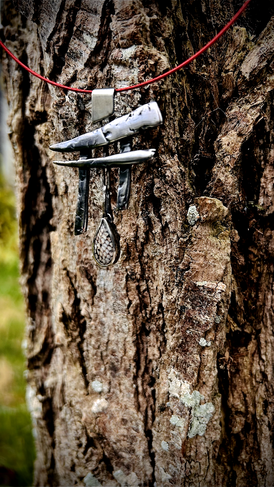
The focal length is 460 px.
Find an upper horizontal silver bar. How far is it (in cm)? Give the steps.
Pixel: (115, 129)
Opposite edges: (51, 150), (160, 112)
Span in pixels = √((160 − 51)² + (150 − 112)²) = 115 px
True span ≈ 3.2 cm
Depth = focal length × true span ÷ span in pixels = 460 × 3.2 ÷ 115 = 12.8 cm
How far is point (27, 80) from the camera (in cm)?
15.8
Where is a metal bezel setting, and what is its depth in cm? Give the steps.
Pixel: (113, 240)
Opposite edges: (106, 218), (108, 267)
Span in pixels = √((108 − 106)² + (267 − 218)²) = 49 px
True span ≈ 1.4 cm
Depth = focal length × true span ÷ span in pixels = 460 × 1.4 ÷ 49 = 13.1 cm
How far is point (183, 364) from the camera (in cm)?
13.6
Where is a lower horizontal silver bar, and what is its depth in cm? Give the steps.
Pixel: (111, 159)
Opposite edges: (55, 163), (154, 154)
Span in pixels = √((154 − 55)² + (163 − 154)²) = 99 px
True span ≈ 2.8 cm
Depth = focal length × true span ÷ span in pixels = 460 × 2.8 ÷ 99 = 13.0 cm
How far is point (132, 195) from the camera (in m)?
0.137
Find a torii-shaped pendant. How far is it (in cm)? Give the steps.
Pixel: (107, 162)
Opposite edges: (96, 262), (112, 89)
Span in pixels = √((112 − 96)² + (262 − 89)²) = 174 px
True span ≈ 5.0 cm
Depth = focal length × true span ÷ span in pixels = 460 × 5.0 ÷ 174 = 13.2 cm
